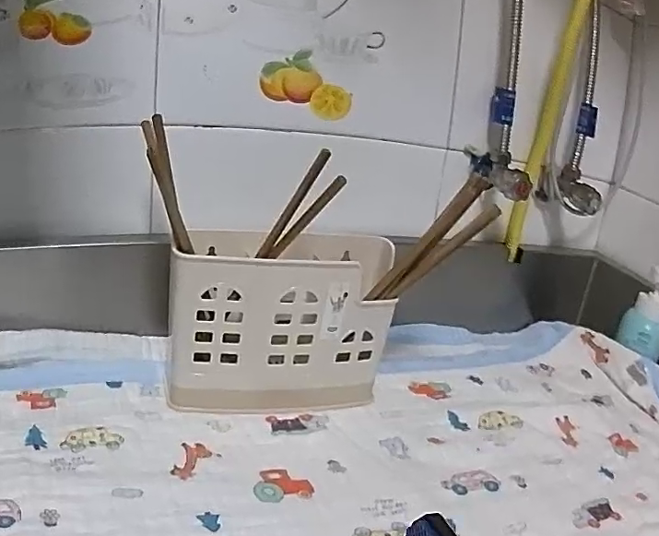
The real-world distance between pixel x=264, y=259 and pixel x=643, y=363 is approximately 52 cm.
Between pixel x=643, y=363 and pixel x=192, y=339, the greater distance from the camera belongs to pixel x=643, y=363.
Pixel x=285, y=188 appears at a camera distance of 58 cm.
